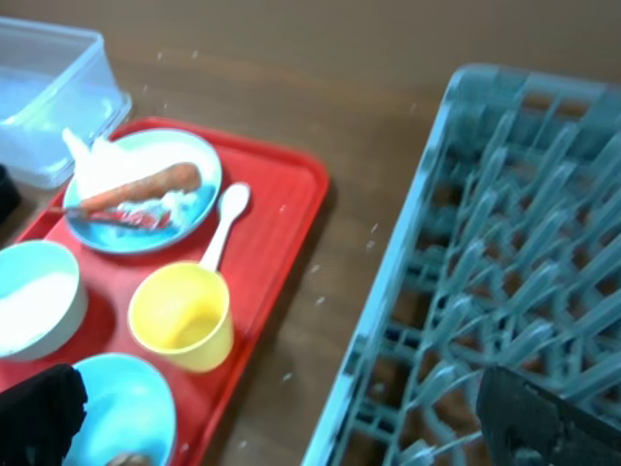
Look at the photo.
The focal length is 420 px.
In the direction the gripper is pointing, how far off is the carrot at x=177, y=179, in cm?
Approx. 36.9 centimetres.
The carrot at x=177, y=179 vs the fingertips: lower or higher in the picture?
The carrot at x=177, y=179 is higher in the picture.
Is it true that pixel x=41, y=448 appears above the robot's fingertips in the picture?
No.
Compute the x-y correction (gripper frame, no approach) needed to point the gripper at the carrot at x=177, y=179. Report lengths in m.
You'd move 0.113 metres to the left and 0.067 metres down.
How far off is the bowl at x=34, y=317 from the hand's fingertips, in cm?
Looks like 40.0 centimetres.
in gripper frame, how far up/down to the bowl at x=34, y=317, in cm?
The up/down move of the end effector in its own frame that lines it up with the bowl at x=34, y=317 is 17.6 centimetres down.
